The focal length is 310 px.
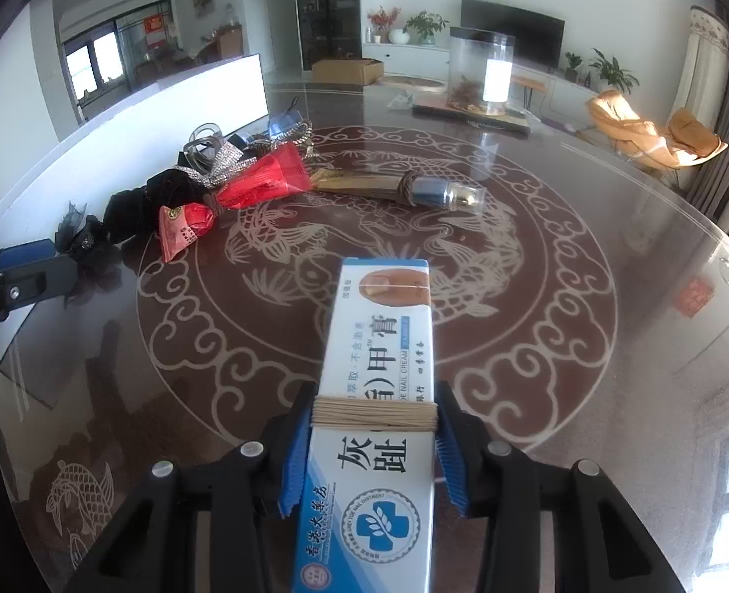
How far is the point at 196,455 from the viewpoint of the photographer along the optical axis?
11.1cm

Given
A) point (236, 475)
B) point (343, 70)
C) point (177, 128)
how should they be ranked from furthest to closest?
point (343, 70) > point (177, 128) > point (236, 475)

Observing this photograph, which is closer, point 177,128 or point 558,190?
point 558,190

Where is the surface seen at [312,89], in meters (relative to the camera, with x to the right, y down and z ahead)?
(-0.098, -0.385, 0.476)

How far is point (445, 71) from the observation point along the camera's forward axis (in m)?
2.107

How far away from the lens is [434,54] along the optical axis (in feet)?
6.668

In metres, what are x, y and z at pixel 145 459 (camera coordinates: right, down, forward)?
(-0.108, 0.078, 0.107)

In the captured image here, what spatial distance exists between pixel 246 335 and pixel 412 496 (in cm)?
11.2

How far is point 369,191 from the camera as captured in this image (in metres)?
0.211

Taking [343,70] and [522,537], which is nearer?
[522,537]

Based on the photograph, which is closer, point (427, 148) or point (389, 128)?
point (427, 148)

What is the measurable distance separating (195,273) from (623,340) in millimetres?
274

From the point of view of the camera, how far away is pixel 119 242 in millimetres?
200

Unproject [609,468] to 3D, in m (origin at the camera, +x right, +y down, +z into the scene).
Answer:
(0.116, 0.080, 0.094)

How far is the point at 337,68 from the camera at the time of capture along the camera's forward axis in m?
2.304

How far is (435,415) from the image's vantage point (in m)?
0.096

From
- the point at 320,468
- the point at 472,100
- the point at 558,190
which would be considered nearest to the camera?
the point at 320,468

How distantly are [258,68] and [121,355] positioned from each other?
0.394 metres

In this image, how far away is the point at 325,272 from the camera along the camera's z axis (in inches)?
6.88

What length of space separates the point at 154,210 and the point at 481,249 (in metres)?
0.242

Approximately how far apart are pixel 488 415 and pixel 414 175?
15.7 centimetres

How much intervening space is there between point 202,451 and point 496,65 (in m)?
0.456

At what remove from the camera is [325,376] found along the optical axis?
11.0 cm
